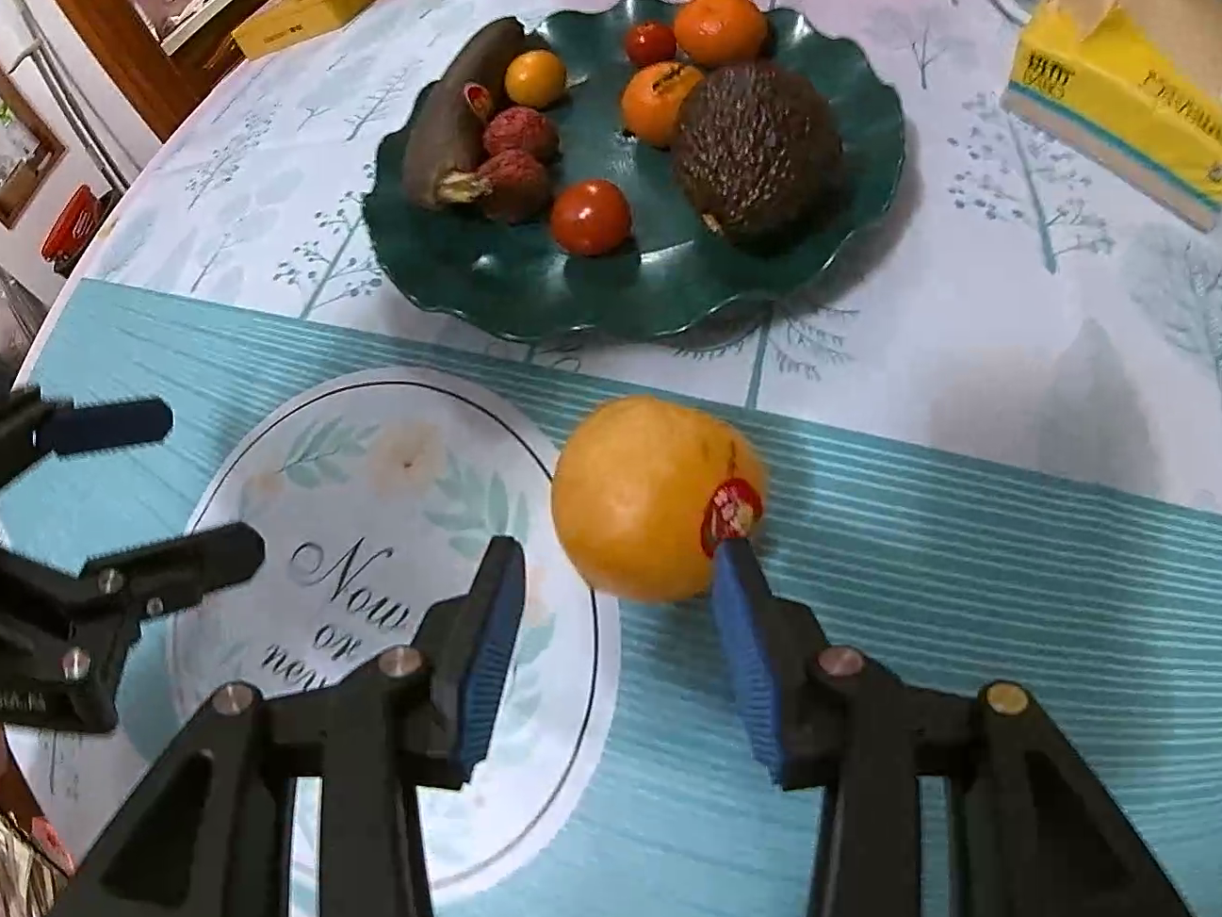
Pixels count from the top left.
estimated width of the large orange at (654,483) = 5 centimetres
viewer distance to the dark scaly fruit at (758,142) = 16 centimetres
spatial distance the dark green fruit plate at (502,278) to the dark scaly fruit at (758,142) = 11 centimetres
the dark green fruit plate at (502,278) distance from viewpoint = 22 centimetres
